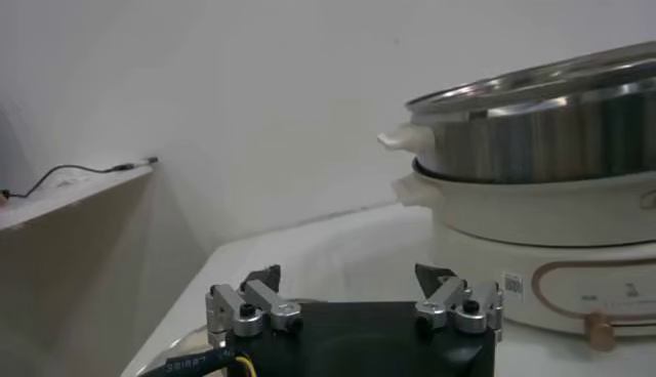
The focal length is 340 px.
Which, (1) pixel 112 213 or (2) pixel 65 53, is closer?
(2) pixel 65 53

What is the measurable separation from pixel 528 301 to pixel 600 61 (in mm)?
327

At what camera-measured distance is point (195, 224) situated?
76.5 centimetres

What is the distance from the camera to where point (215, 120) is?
0.701 m

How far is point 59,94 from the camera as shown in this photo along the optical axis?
0.690 metres

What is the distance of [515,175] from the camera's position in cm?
26.3

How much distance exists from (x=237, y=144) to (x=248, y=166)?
0.167ft

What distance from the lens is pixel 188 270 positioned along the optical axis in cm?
79.8

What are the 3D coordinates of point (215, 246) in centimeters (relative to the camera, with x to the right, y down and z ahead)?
(-26.8, 12.7, 78.0)

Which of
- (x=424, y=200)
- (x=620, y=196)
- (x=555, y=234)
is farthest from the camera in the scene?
(x=424, y=200)

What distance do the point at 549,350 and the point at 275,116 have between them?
1.930ft

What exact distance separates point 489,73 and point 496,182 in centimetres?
48.8

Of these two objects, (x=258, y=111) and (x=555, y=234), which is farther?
(x=258, y=111)

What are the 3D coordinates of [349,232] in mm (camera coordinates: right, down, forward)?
(34, 77, 650)

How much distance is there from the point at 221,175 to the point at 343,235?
0.991 feet

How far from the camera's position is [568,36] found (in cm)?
64.5

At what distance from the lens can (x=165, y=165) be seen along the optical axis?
0.728 m

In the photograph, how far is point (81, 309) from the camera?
32.74 inches

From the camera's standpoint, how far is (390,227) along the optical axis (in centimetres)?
62.0

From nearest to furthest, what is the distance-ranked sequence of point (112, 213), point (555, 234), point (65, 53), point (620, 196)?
point (620, 196)
point (555, 234)
point (65, 53)
point (112, 213)

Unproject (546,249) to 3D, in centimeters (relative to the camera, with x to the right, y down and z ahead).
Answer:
(17.6, 4.7, 27.2)

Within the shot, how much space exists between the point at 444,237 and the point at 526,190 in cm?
11.9

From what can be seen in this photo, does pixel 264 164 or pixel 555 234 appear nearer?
pixel 555 234
